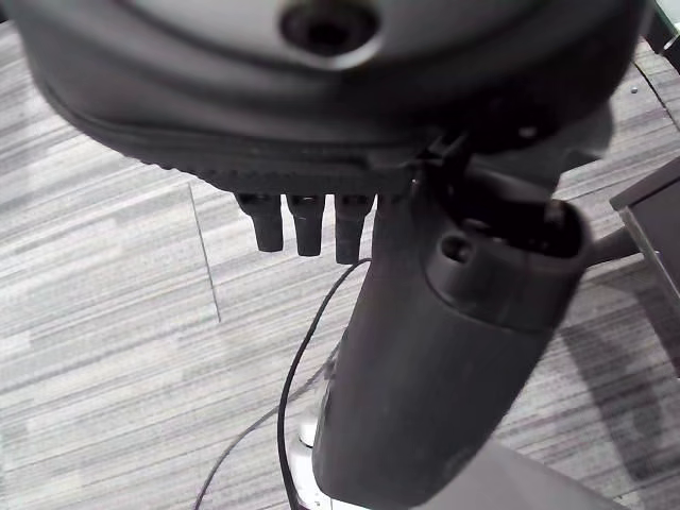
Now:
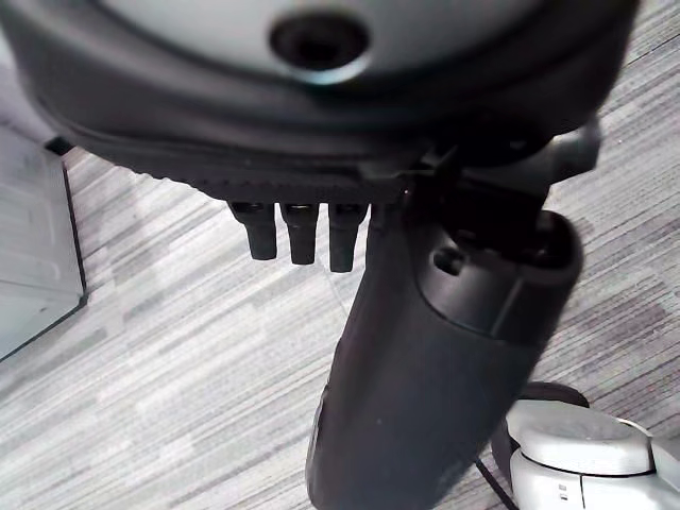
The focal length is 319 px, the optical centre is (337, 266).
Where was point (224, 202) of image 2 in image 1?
moved
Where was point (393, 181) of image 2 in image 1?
on the gripper
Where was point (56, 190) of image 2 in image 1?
hidden
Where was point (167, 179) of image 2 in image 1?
moved
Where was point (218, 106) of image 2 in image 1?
on the gripper
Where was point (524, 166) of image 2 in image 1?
on the gripper
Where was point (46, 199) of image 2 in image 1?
hidden
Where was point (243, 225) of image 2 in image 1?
moved
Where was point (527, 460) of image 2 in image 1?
out of view
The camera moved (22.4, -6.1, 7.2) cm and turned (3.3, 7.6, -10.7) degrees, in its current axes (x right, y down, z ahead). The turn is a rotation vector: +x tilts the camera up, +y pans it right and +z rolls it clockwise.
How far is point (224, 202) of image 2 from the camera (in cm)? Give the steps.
Same point in image 1: it moved, so can't triangulate
Depth by eye ≈ 7.1 cm
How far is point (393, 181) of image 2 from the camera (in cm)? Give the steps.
Same point in image 1: it moves with the camera, so can't triangulate
Depth by eye ≈ 6.9 cm
